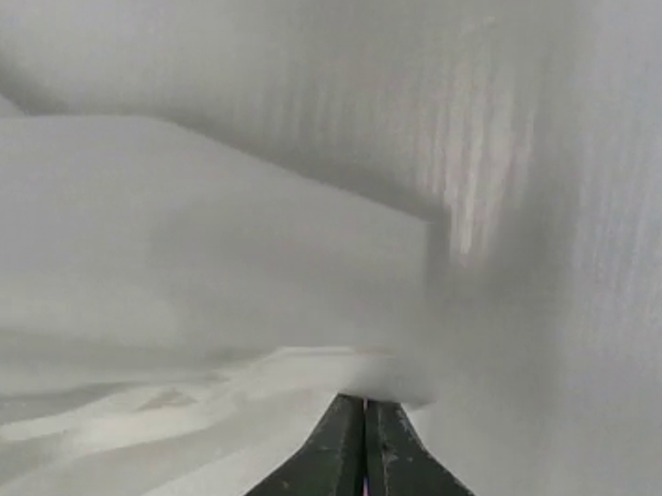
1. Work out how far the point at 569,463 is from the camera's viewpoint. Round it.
16 cm
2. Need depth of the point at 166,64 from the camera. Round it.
18 cm
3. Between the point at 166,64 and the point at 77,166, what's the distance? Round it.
3 cm
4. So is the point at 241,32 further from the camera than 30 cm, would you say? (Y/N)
N
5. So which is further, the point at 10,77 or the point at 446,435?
the point at 10,77
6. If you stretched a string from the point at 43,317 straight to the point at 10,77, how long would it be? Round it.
6 cm
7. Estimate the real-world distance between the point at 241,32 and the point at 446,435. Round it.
11 cm
